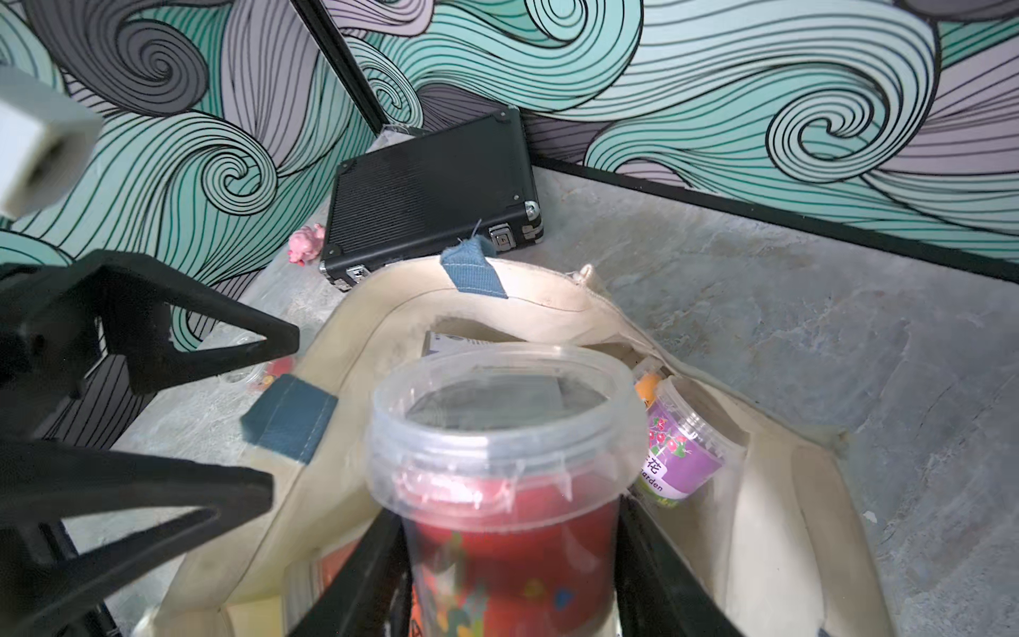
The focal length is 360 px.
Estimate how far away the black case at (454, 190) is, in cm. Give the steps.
True span ≈ 29.1 cm
Endpoints: (327, 222), (532, 172)
Span in the image = sqrt((532 - 327)^2 + (222 - 172)^2) = 211 px
Distance = focal length * true span / span in the image = 360 * 29.1 / 211 = 49.6 cm
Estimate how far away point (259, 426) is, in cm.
19.1
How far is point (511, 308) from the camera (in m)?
0.24
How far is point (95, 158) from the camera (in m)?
0.45
